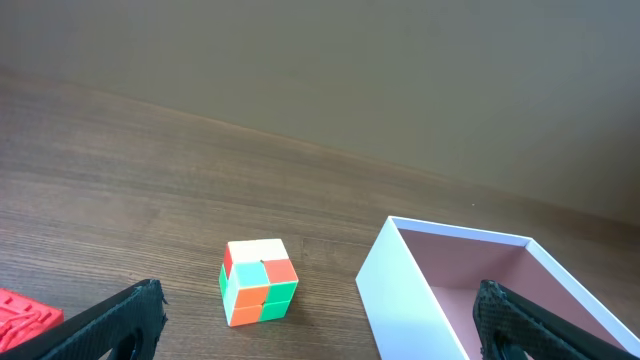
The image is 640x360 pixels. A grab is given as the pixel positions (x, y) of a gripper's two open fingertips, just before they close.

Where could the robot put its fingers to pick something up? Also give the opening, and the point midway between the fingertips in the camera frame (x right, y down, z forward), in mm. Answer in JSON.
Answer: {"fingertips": [[212, 263], [288, 321]], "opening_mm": 84, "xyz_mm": [-61, 93, 273]}

